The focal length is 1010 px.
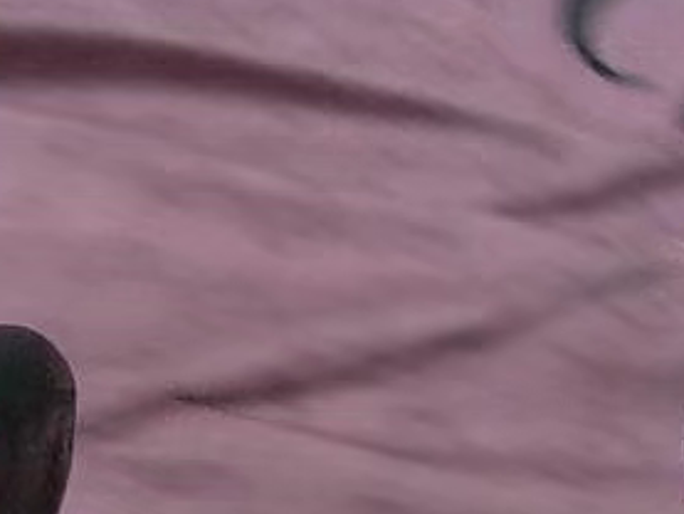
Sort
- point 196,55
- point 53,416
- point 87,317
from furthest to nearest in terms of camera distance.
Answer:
1. point 196,55
2. point 87,317
3. point 53,416

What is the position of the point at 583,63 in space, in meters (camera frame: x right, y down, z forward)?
(0.049, -0.039, 0.208)

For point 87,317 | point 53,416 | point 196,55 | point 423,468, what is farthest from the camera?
point 196,55

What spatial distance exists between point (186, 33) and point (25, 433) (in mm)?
147

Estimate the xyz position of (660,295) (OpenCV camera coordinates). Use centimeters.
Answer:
(5.2, 0.6, 16.4)

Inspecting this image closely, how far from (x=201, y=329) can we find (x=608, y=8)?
11.6 centimetres

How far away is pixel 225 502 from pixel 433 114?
95mm

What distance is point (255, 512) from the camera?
13.4 cm

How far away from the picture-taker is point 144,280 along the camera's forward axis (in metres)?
0.172

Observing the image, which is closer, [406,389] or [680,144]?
[406,389]

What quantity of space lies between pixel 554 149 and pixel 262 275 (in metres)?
0.062

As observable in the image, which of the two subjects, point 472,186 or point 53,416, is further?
point 472,186

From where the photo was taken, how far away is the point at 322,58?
210 mm

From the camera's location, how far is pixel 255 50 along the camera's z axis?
0.694 feet

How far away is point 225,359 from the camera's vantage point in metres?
0.158

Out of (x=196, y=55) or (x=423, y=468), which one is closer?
(x=423, y=468)

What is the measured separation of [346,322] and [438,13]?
0.287 feet

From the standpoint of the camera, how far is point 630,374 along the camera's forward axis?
0.496 feet

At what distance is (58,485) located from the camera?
97mm

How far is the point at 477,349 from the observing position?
0.156m

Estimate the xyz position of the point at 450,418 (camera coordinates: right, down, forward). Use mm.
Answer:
(16, 24, 145)

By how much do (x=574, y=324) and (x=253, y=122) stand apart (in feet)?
0.254

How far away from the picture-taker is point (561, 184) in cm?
18.5
